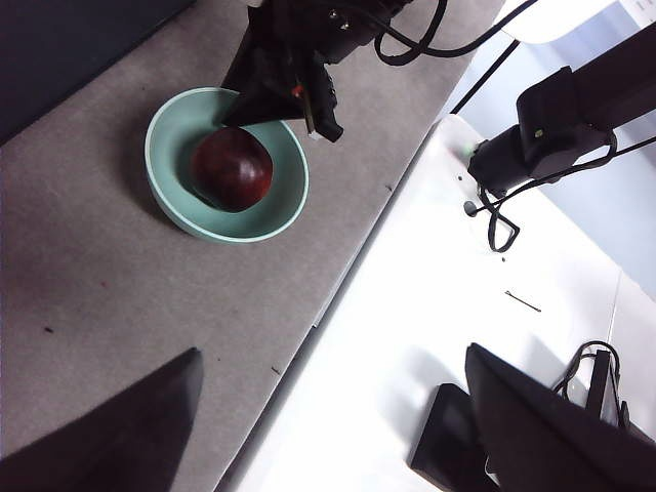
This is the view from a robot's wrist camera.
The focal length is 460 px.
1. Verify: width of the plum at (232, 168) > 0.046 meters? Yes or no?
yes
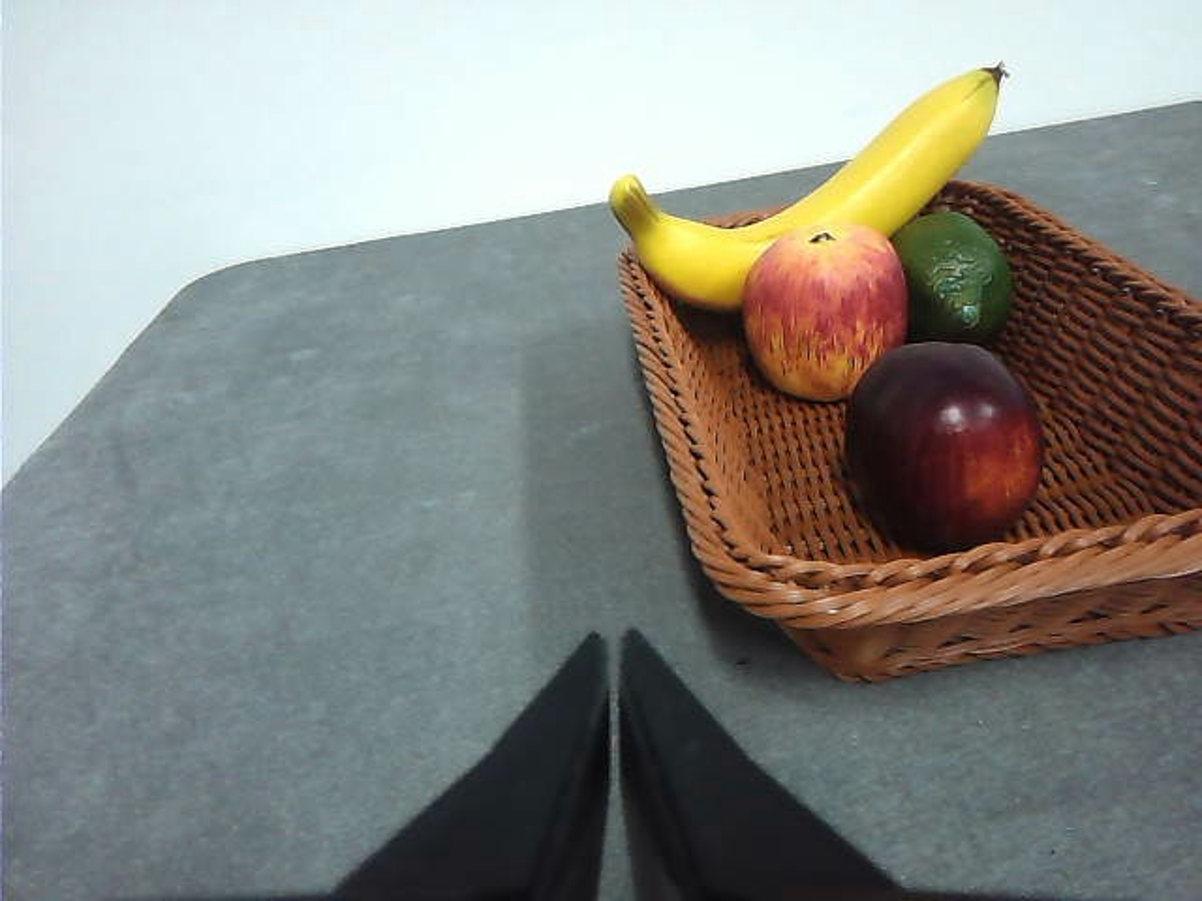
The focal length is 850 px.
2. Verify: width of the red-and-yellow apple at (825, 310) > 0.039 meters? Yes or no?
yes
